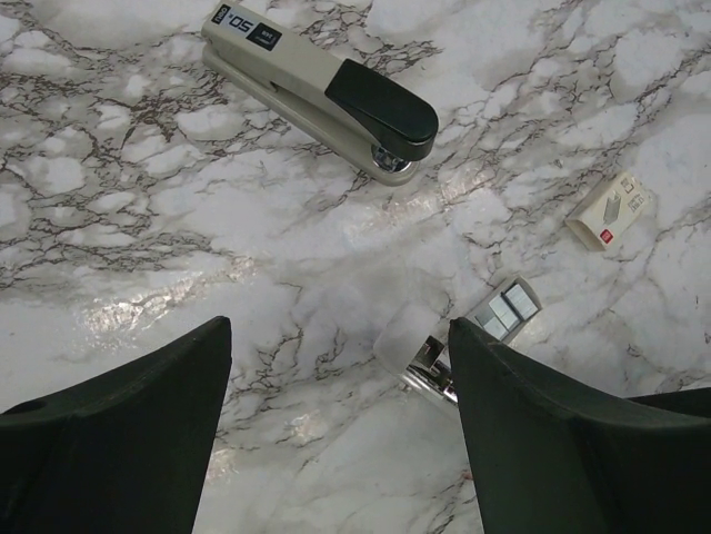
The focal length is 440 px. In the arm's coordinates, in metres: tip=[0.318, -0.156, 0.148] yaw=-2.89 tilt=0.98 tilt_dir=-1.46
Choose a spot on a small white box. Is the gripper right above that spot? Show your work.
Small white box: at (610, 213)
Spot straight below the gripper: (306, 321)
Gap right in the image ~ 0.211 m
Gap up in the image ~ 0.075 m
Image right, in the arm's axes = (cos(yaw), sin(yaw)) = (cos(-2.89), sin(-2.89)) = (-0.969, -0.249)
Image up, in the arm's axes = (-sin(yaw), cos(yaw)) = (0.249, -0.969)
Move = gap right * image right + gap up * image up = 0.211 * (-0.969, -0.249) + 0.075 * (0.249, -0.969) = (-0.186, -0.125) m
Goal = tip + move = (0.318, -0.156) + (-0.186, -0.125) = (0.132, -0.281) m
Distance to move = sqrt((-0.186)**2 + (-0.125)**2) = 0.224 m
Lined up (within 0.02 m)? 0.224 >= 0.02, so no
